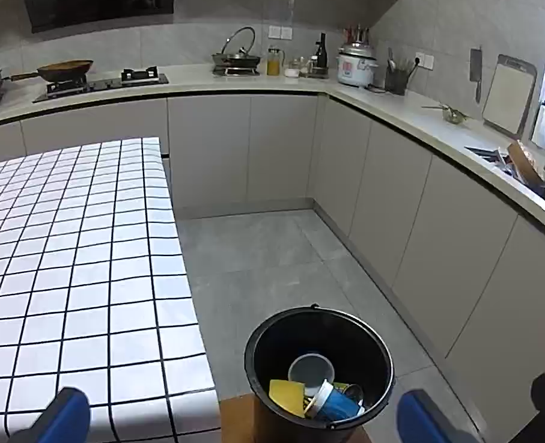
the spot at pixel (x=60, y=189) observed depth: 54.5 cm
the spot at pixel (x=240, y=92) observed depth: 186.1 cm
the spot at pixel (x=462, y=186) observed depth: 115.8 cm
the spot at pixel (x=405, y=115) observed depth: 152.1 cm
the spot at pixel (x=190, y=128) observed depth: 186.5 cm
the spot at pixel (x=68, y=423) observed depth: 8.1 cm
